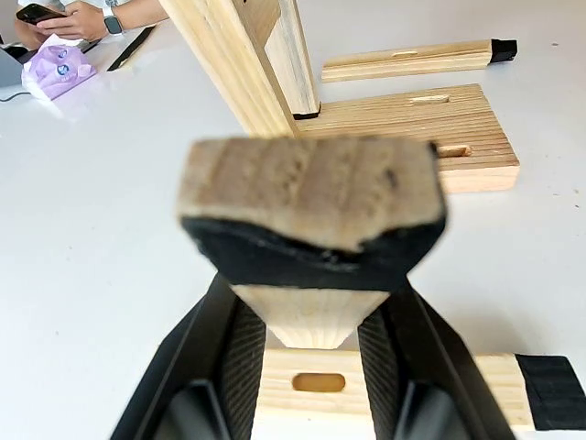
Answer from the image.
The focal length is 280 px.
In camera coordinates, point (568, 377) has a depth of 5 inches.
In camera coordinates, point (384, 291) has a depth of 2 inches.
In camera coordinates, point (461, 195) has a depth of 9 inches.
In camera coordinates, point (42, 80) has a depth of 21 inches.
In camera coordinates, point (334, 418) has a depth of 6 inches.
In camera coordinates, point (381, 313) has a depth of 3 inches.
Straight-line distance, point (334, 418) to point (181, 216): 6 inches.
